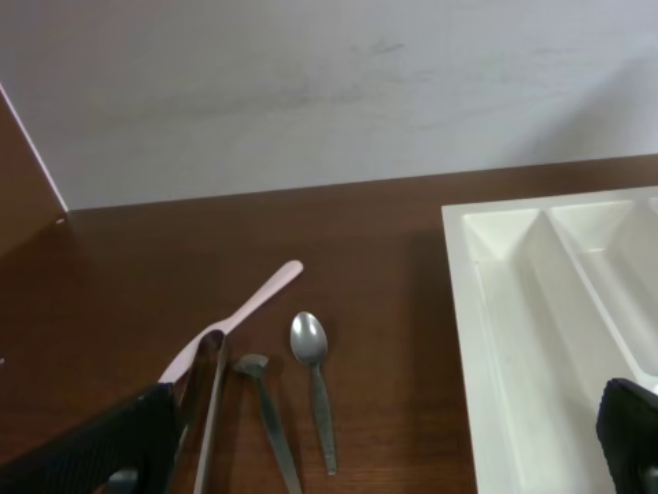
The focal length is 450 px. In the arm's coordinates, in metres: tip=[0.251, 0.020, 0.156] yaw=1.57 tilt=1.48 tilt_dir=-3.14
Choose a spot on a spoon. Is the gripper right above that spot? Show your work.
Spoon: pixel (306, 330)
Spot straight below the gripper: below the image
Error right in the image ~ -0.079 m
Error up in the image ~ 0.188 m
Image right, in the arm's axes = (cos(yaw), sin(yaw)) = (cos(1.57), sin(1.57)) = (0.001, 1.000)
Image up, in the arm's axes = (-sin(yaw), cos(yaw)) = (-1.000, 0.001)
Move = error right * image right + error up * image up = -0.079 * (0.001, 1.000) + 0.188 * (-1.000, 0.001) = (-0.188, -0.079) m
New position = tip + move = (0.251, 0.020) + (-0.188, -0.079) = (0.063, -0.059) m
Distance to move = sqrt((-0.188)**2 + (-0.079)**2) = 0.204 m
Lined up (within 0.02 m)? 0.204 >= 0.02, so no
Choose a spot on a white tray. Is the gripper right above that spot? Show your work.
White tray: pixel (607, 280)
Spot straight below the gripper: below the image
Error right in the image ~ 0.169 m
Error up in the image ~ 0.248 m
Image right, in the arm's axes = (cos(yaw), sin(yaw)) = (cos(1.57), sin(1.57)) = (0.001, 1.000)
Image up, in the arm's axes = (-sin(yaw), cos(yaw)) = (-1.000, 0.001)
Move = error right * image right + error up * image up = 0.169 * (0.001, 1.000) + 0.248 * (-1.000, 0.001) = (-0.248, 0.169) m
New position = tip + move = (0.251, 0.020) + (-0.248, 0.169) = (0.003, 0.189) m
Distance to move = sqrt((-0.248)**2 + 0.169**2) = 0.300 m
Lined up (within 0.02 m)? 0.300 >= 0.02, so no
